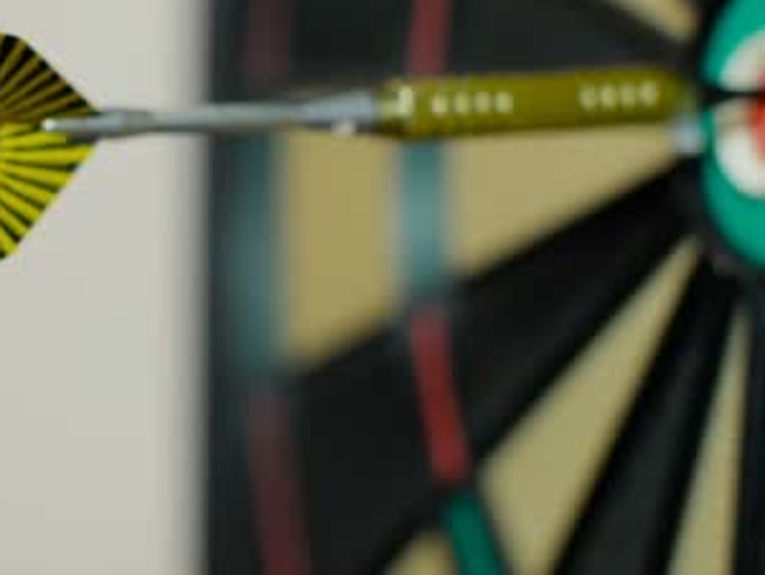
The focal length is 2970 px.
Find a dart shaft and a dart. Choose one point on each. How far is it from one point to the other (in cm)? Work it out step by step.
Dart shaft: pixel (425, 105), depth ≈ 33.7 cm
Dart: pixel (21, 128), depth ≈ 33.0 cm
Difference across the image ≈ 4.6 cm
Depth difference = 33.7 - 33.0 = 0.7 cm
Total distance = √(difference across the image² + depth difference²) = √(4.6² + 0.7²) = 4.7 cm
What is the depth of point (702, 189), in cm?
37.2
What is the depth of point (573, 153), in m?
0.418
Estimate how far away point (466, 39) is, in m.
0.436
